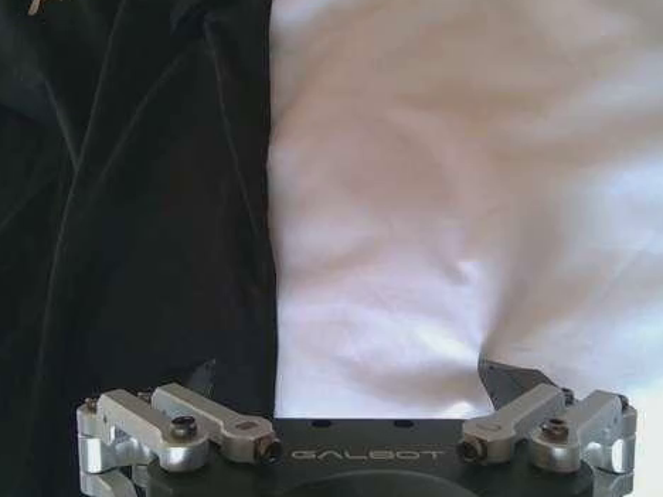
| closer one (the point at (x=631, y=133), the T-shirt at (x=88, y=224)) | the point at (x=631, y=133) |
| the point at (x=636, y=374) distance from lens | 18.9 cm |
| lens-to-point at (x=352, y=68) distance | 27.5 cm |
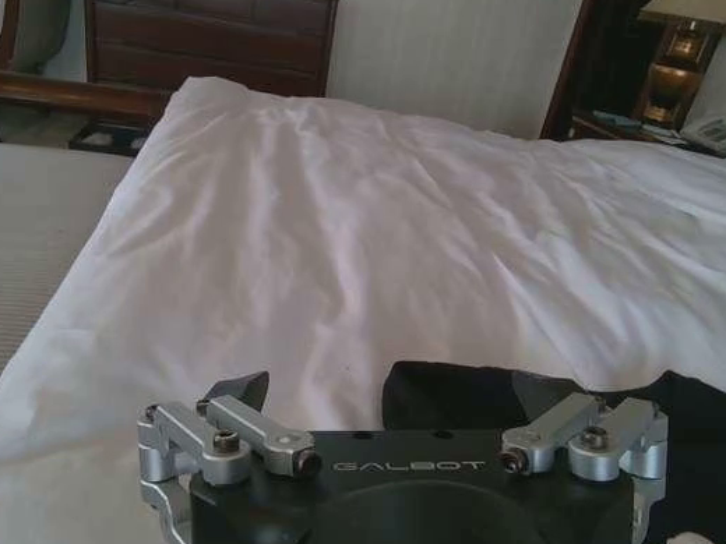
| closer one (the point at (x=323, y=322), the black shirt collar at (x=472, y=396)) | the black shirt collar at (x=472, y=396) |
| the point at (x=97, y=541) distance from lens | 26.1 cm |
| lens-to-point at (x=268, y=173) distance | 81.0 cm |
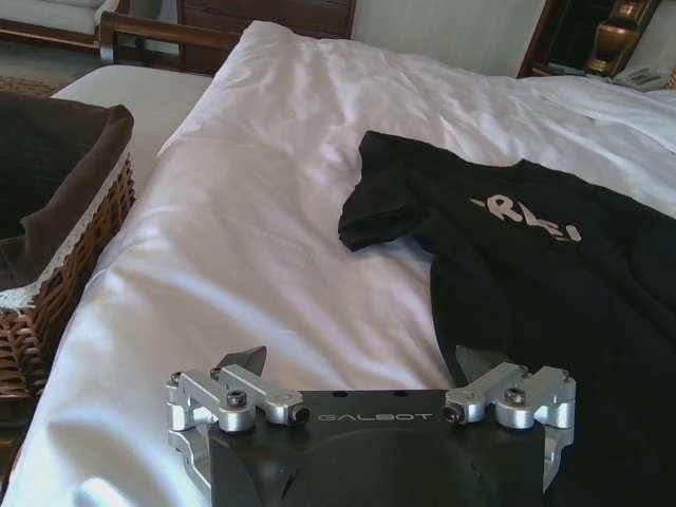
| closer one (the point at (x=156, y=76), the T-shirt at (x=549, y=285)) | the T-shirt at (x=549, y=285) |
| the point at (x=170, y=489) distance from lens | 18.0 cm |
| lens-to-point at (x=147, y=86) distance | 125.7 cm |
